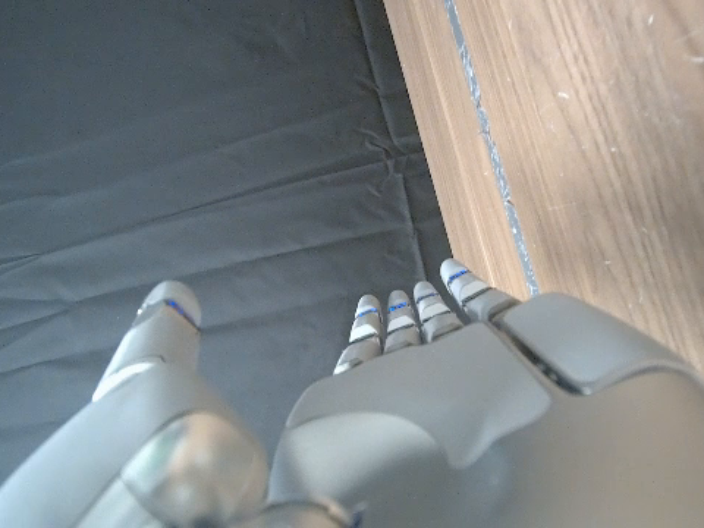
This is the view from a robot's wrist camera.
Q: How far away from the viewer does point (x=13, y=62) sit (cm)? Return JSON.
A: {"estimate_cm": 64.6}
Q: Depth estimate for point (x=607, y=140), please. Give it in cm. Return JSON.
A: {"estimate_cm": 13.6}
Q: Distance between point (x=255, y=377) and point (x=13, y=62) please
Give it in cm. Return JSON.
A: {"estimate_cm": 65.8}
